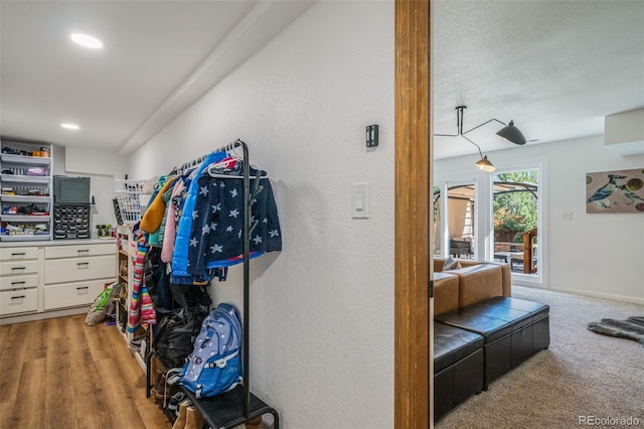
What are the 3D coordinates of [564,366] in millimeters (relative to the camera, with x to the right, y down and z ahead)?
(1981, 1240, 2691)

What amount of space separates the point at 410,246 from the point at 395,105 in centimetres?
50

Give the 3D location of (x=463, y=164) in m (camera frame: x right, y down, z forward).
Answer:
(2.83, -1.00, 6.59)

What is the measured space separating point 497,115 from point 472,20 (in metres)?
2.17

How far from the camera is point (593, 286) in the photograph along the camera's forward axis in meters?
4.91

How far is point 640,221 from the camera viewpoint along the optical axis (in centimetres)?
454

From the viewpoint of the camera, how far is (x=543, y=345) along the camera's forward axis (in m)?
2.96

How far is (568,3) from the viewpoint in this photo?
1.90 metres

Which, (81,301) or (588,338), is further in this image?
(81,301)

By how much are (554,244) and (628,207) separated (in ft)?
3.48

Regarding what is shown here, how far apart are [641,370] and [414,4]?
3312mm

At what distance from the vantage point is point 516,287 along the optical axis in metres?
5.59

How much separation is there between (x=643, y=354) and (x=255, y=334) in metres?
3.39

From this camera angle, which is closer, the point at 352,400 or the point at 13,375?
the point at 352,400

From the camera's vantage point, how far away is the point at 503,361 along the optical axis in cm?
250

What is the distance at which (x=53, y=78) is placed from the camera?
2502 millimetres

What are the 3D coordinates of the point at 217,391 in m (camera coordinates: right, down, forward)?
(-0.55, 0.94, 1.75)

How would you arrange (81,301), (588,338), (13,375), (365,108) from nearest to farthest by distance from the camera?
(365,108) → (13,375) → (588,338) → (81,301)

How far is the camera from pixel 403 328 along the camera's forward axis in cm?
113

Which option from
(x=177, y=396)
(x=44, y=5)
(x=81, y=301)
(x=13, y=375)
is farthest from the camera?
(x=81, y=301)

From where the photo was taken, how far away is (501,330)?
8.05 feet

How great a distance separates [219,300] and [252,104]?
1.39 meters

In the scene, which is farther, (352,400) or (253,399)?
(253,399)
